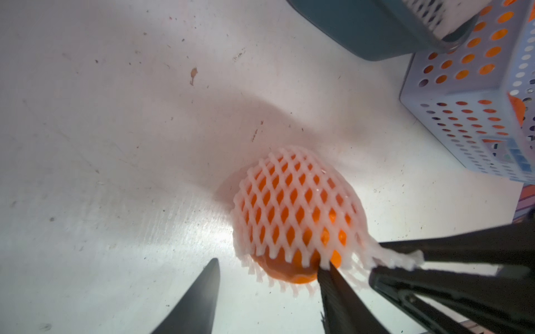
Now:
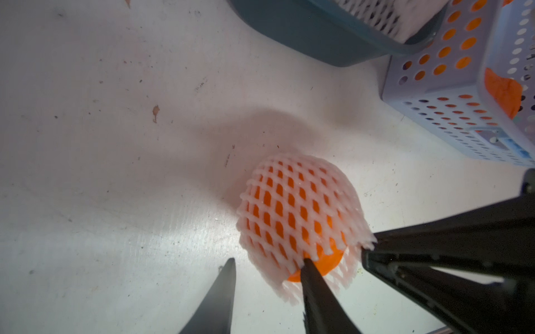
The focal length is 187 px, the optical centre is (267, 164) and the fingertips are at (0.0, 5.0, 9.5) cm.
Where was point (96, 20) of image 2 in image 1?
out of view
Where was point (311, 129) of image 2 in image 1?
[334, 117]
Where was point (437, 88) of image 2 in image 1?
[459, 91]
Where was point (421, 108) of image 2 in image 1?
[437, 111]
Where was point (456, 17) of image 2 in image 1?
[481, 27]
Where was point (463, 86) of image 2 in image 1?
[486, 91]
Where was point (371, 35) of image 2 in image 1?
[412, 23]
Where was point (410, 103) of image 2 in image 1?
[427, 105]
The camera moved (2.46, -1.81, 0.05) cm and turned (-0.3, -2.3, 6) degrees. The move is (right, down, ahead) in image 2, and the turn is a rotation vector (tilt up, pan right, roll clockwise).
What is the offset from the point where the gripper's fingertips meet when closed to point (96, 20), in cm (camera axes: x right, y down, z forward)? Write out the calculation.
Match in image 1: out of view, so can't triangulate
Depth ≈ 10.6 cm
Right of the camera ≈ -9.8 cm
Down from the camera ≈ -7.7 cm
Offset = (right, down, depth) - fingertips = (-9.8, -7.7, 10.6) - (0.0, 5.0, 9.5) = (-9.8, -12.7, 1.1) cm
If I closed now, would that point be between the fingertips? no
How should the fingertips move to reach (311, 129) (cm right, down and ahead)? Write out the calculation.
Match in image 1: (334, 117)
Lens distortion: small
With the camera's turn undone = (334, 117) rotated by (0.3, 2.3, -6) degrees = (337, 108)
Disparity in x = 337 - 311 = 26 px
Pixels from centre = 337 - 267 = 70 px
Depth = (focal length * move right - pixels from centre * move ahead) / disparity = (187 * 2.46 - 70 * 0.05) / 26 = (460.02 - 3.5) / 26 = 456.52 / 26 = 17.6 cm
Right of the camera ≈ 4.1 cm
Down from the camera ≈ -3.1 cm
Offset = (right, down, depth) - fingertips = (4.1, -3.1, 17.6) - (0.0, 5.0, 9.5) = (4.1, -8.1, 8.1) cm
If I closed now, would that point be between the fingertips? no
